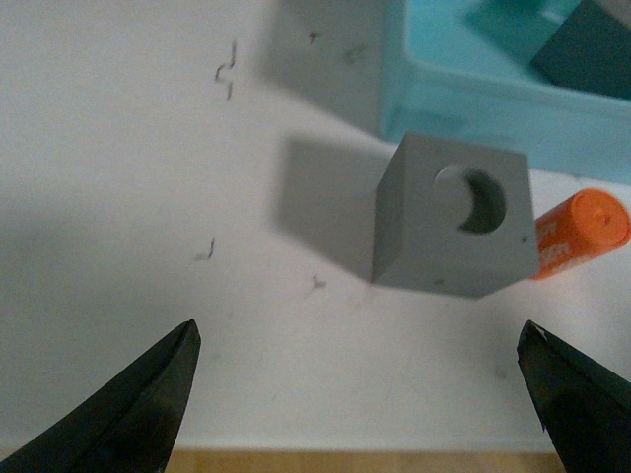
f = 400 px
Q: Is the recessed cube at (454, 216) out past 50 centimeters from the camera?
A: No.
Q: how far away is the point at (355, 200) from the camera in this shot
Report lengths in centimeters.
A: 34.3 centimeters.
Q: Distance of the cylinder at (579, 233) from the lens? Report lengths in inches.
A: 10.5 inches.
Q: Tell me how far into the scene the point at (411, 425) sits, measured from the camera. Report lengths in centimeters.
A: 28.1 centimeters.
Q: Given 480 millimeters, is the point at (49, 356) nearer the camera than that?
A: Yes.
